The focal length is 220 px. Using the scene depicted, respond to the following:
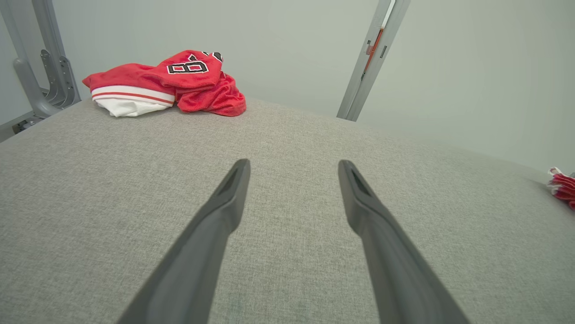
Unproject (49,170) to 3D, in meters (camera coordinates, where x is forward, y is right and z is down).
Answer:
(0.206, -0.237, 0.016)

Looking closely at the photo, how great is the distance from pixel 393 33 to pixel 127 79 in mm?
667

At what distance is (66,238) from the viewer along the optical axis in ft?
0.534

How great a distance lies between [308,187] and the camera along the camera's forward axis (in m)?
0.257

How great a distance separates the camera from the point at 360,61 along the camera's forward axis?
2.204 feet

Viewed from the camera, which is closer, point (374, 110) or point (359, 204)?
point (359, 204)

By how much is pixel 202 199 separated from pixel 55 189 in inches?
5.23

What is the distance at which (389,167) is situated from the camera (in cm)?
32.8

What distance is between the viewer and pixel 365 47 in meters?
0.648

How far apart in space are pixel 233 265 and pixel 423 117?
80.3cm

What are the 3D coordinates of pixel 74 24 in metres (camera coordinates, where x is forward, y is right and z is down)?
(0.662, -0.687, -0.419)

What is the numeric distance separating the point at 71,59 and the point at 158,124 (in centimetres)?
77.7

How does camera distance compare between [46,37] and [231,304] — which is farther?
[46,37]

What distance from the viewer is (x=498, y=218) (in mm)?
288

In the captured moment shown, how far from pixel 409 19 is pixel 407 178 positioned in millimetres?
530

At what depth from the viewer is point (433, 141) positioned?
1.553ft

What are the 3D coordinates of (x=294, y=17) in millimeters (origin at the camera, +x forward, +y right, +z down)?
(618, 22, -390)

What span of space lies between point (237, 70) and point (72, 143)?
0.546 meters

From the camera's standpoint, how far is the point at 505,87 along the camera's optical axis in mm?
671

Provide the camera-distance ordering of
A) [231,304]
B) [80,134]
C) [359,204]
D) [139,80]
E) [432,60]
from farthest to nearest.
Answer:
[432,60]
[139,80]
[80,134]
[231,304]
[359,204]

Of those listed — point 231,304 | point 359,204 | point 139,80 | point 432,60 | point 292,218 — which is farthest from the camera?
point 432,60

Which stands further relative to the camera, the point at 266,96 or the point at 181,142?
the point at 266,96

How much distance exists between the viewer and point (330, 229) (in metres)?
0.219
